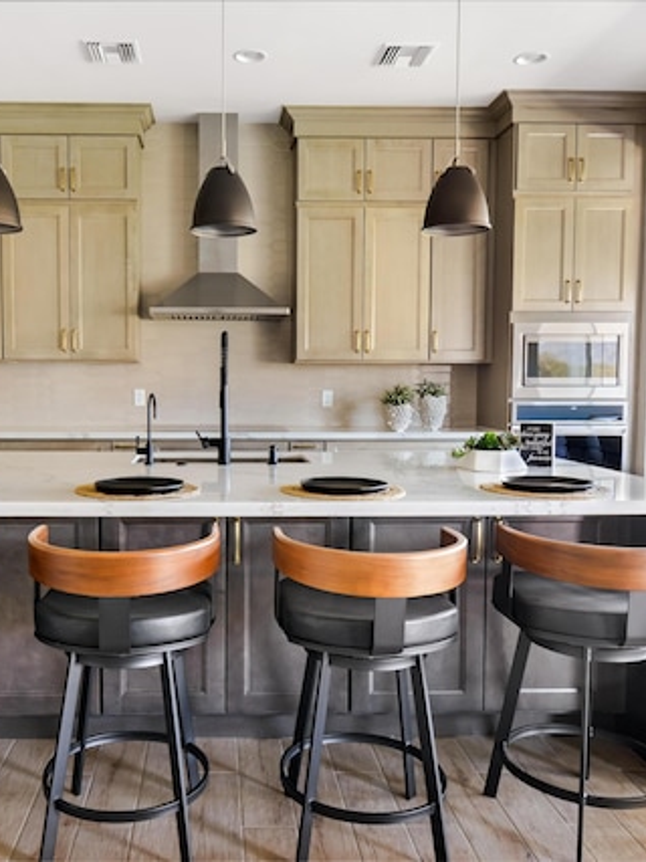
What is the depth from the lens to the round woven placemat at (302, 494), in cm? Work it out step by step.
Opposite edges: (280, 492), (406, 493)
Physical size across the line of sight ≈ 36.1 cm
Apparent size = √((406 − 280)² + (493 − 492)²) = 126 px
Focal length ≈ 750 px
Depth = focal length × physical size / apparent size = 750 × 36.1 / 126 = 214.9 cm
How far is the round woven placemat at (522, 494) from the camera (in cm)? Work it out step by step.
Opposite edges: (479, 489), (600, 495)
Physical size across the line of sight ≈ 34.7 cm
Apparent size = √((600 − 479)² + (495 − 489)²) = 121 px
Depth = focal length × physical size / apparent size = 750 × 34.7 / 121 = 215.1 cm
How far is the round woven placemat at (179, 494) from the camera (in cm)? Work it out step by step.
Opposite edges: (73, 492), (200, 492)
Physical size across the line of sight ≈ 36.3 cm
Apparent size = 200 − 73 = 127 px
Depth = focal length × physical size / apparent size = 750 × 36.3 / 127 = 214.4 cm
